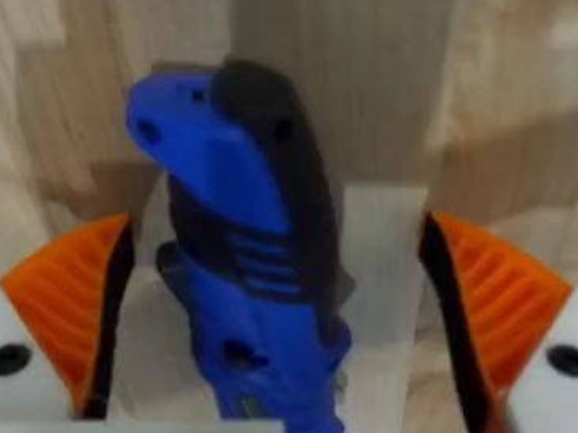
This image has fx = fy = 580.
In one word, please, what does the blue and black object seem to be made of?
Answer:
Plastic
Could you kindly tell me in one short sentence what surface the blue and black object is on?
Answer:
It is on a light wooden surface.
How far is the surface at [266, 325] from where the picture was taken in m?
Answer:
The camera is 0.19m from the surface at [266, 325].
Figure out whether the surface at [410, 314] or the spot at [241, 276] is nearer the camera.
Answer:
The spot at [241, 276], by the look of it.
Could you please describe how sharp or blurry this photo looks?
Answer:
Rather blurry and soft
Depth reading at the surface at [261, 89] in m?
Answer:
I'd estimate 0.18m.
